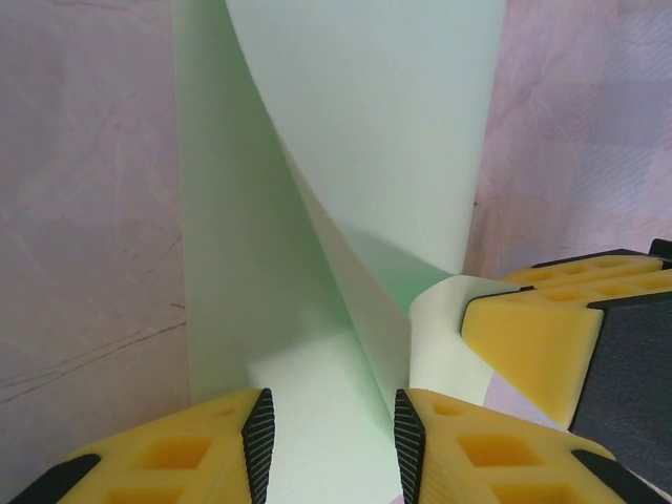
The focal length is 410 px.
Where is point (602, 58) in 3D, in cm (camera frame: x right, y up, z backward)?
(11.6, 8.3, -17.4)

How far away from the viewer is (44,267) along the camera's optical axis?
0.202 ft

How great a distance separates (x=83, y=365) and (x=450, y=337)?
0.374 feet

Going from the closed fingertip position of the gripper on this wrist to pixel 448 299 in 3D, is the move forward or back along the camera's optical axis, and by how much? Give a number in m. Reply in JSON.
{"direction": "forward", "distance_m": 0.041}

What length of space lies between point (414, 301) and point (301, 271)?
44 mm

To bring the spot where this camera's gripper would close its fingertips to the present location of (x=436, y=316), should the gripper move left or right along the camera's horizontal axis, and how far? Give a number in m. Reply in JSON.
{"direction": "right", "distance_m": 0.034}

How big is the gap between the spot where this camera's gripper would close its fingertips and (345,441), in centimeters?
3.9

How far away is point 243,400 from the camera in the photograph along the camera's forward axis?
0.268 ft

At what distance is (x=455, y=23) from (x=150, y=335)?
0.343ft

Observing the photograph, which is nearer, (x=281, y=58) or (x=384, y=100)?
(x=281, y=58)

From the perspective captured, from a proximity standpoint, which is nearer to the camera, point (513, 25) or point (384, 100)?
point (384, 100)

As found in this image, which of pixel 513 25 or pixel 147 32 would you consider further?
pixel 513 25

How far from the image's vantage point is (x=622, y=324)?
0.105 meters

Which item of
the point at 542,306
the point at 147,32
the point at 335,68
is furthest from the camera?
the point at 542,306

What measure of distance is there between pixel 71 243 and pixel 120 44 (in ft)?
0.101

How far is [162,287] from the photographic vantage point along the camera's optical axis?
7.4cm

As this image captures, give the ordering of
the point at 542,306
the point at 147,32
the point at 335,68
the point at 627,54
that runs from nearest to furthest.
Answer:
the point at 147,32, the point at 335,68, the point at 542,306, the point at 627,54

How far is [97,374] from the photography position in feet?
0.232

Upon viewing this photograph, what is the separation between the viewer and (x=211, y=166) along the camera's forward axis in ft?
0.244

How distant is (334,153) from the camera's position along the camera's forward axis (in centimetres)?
9.2

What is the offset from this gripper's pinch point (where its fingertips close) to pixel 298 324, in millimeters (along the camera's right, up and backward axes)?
(-8, 18, -6)

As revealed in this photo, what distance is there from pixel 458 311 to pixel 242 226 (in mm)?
88

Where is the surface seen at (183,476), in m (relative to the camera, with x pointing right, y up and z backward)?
(-0.021, -0.031, -0.058)

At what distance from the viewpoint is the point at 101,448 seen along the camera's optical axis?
0.064 metres

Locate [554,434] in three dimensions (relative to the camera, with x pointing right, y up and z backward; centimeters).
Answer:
(3.7, -3.0, -6.7)

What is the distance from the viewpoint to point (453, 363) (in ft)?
0.501

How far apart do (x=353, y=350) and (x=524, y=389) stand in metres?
0.052
